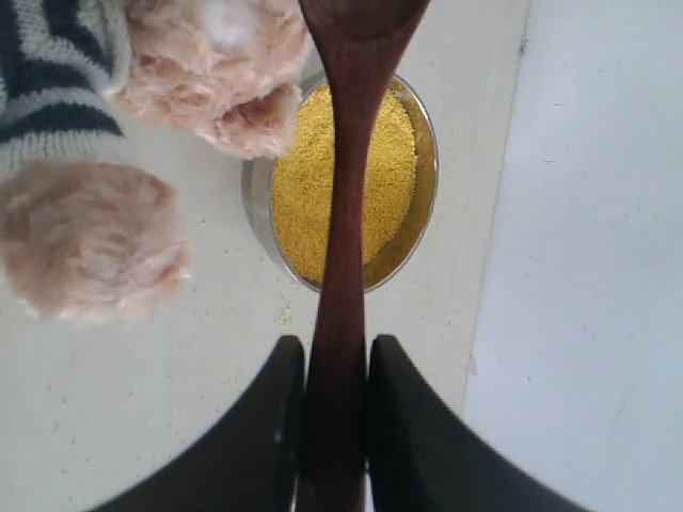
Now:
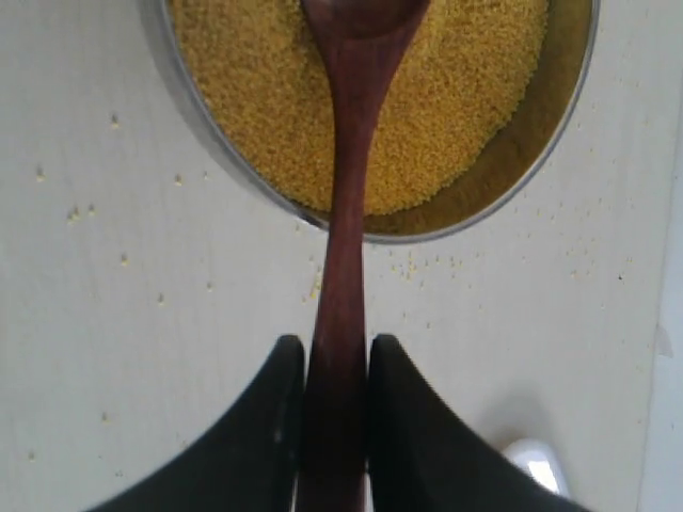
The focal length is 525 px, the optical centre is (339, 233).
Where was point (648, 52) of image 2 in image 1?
[473, 192]
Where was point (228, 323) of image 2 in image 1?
[236, 329]
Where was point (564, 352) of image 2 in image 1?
hidden
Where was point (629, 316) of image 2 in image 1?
[453, 346]
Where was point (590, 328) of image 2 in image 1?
[429, 351]
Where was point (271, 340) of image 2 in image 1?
[255, 341]
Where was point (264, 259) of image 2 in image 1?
[258, 295]
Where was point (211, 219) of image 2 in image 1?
[237, 272]
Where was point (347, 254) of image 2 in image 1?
moved
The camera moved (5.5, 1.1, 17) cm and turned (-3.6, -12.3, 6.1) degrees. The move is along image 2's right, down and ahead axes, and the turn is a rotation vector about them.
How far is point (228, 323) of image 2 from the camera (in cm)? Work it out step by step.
In image 1: (236, 329)
Lens distortion: small
Without the rotation = (236, 329) rotated by (3.6, 12.3, -6.1) degrees = (359, 298)
Shift in x = 359 - 228 = 131 px
Pixels from centre = 359 - 339 = 20 px
Depth = (focal length * move right - pixels from centre * move ahead) / shift = (525 * 5.5 - 20 * 17) / 131 = (2887.5 - 340) / 131 = 2547.5 / 131 = 19.4 cm
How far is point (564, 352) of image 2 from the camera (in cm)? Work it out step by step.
In image 1: hidden, so can't triangulate
Estimated depth: about 30.8 cm
